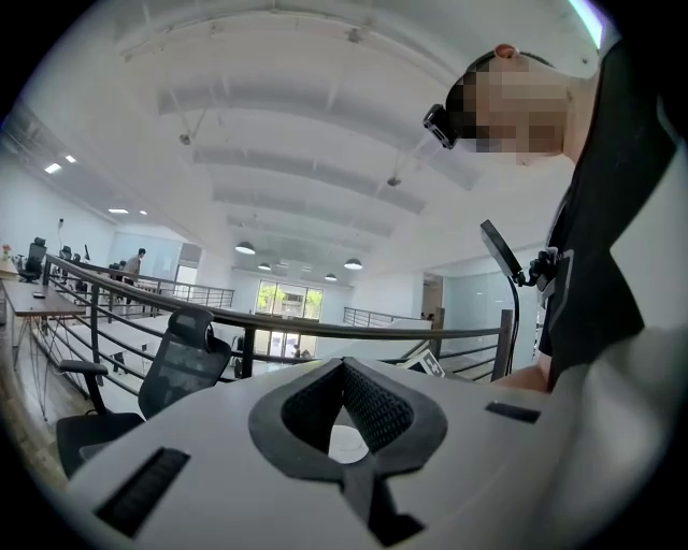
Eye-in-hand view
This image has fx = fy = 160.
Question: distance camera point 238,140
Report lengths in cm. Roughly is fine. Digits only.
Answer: 226

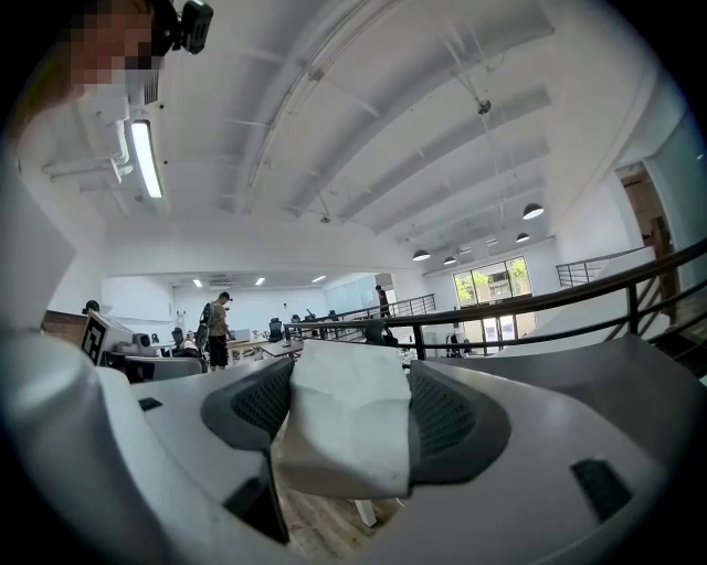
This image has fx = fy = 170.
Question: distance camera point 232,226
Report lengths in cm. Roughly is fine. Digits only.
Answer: 303

